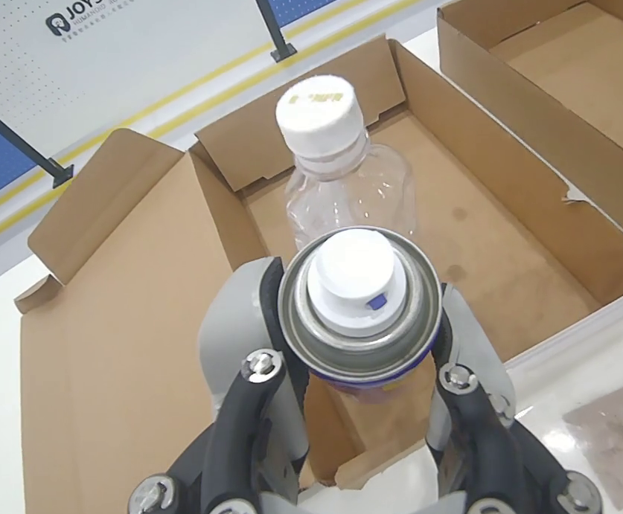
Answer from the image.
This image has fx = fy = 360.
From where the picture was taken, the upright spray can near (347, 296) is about 83 millimetres away.
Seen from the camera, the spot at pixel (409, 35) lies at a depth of 1851 millimetres.
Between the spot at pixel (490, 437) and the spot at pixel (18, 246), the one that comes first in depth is the spot at pixel (490, 437).
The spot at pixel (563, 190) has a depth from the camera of 212 millimetres.
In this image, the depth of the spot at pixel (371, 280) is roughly 84 millimetres.
